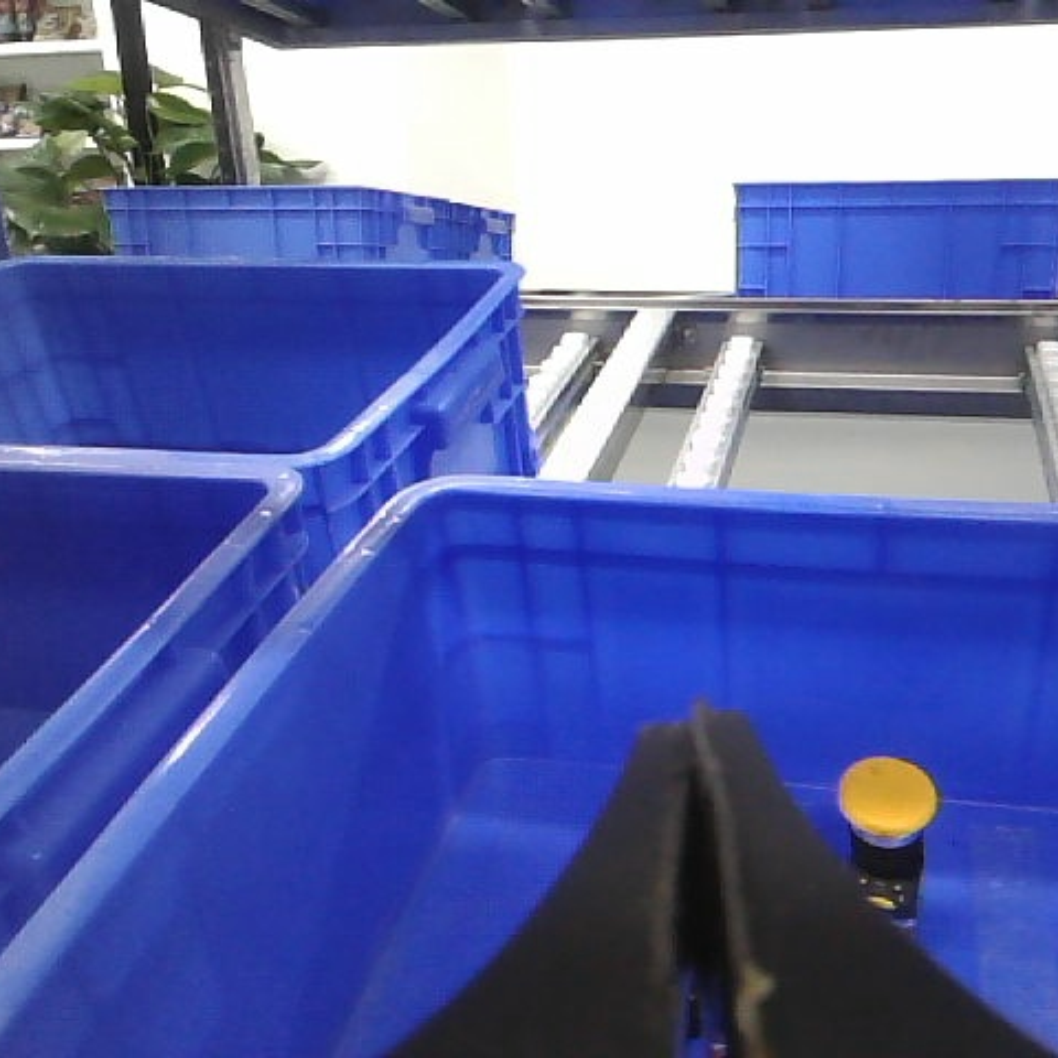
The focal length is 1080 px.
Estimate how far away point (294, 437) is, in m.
0.88
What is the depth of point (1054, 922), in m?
0.46
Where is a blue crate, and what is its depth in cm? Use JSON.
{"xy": [940, 236], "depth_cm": 144.5}
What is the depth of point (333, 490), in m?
0.53
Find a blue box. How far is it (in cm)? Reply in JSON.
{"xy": [117, 362], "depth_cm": 87.7}
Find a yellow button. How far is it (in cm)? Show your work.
Position in the image: (887, 792)
Edge pixels: (840, 797), (937, 797)
Apparent size = 937 - 840 = 97 px
Real size ≈ 3.7 cm
Distance = focal length · real size / apparent size = 1080 · 3.7 / 97 = 41.2 cm
